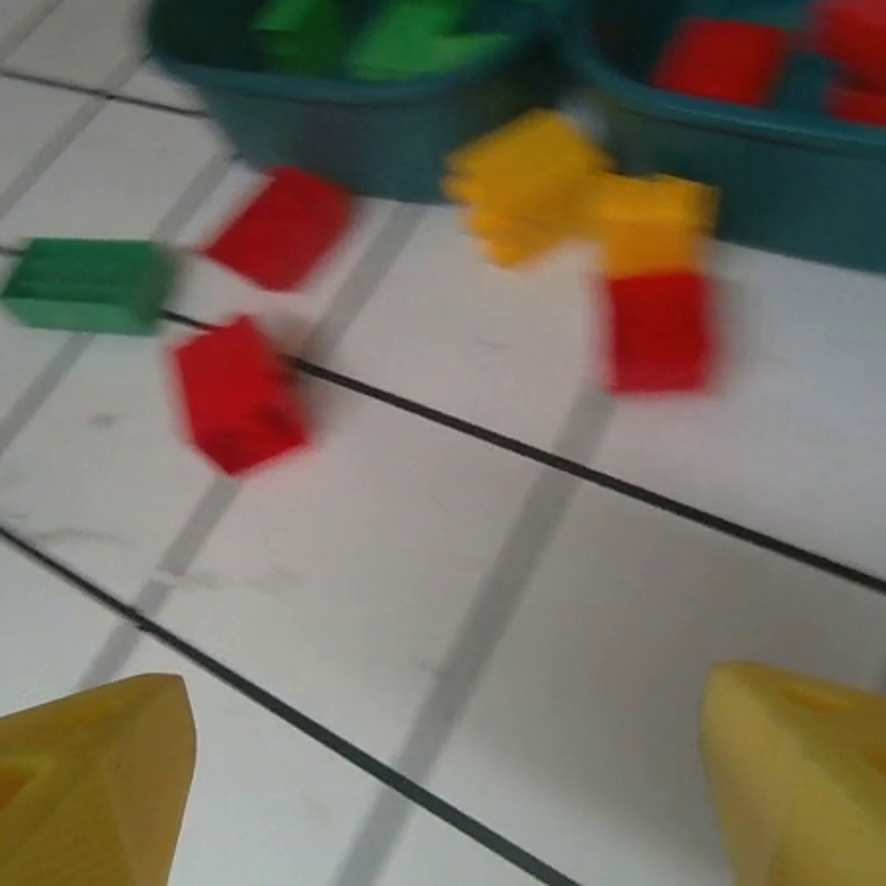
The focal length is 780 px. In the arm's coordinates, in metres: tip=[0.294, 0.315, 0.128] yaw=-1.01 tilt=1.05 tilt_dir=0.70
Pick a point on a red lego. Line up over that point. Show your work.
Red lego: pixel (239, 396)
Spot straight below the gripper: (549, 812)
Offset right in the image ≈ -0.079 m
Offset up in the image ≈ 0.112 m
Image right, in the arm's axes = (cos(yaw), sin(yaw)) = (cos(-1.01), sin(-1.01)) = (0.532, -0.847)
Image up, in the arm's axes = (-sin(yaw), cos(yaw)) = (0.847, 0.532)
Move = offset right * image right + offset up * image up = -0.079 * (0.532, -0.847) + 0.112 * (0.847, 0.532) = (0.053, 0.126) m
New position = tip + move = (0.294, 0.315) + (0.053, 0.126) = (0.347, 0.441) m
Distance to move = sqrt(0.053^2 + 0.126^2) = 0.137 m
Lined up to begin with (within 0.02 m)? 0.137 >= 0.02, so no
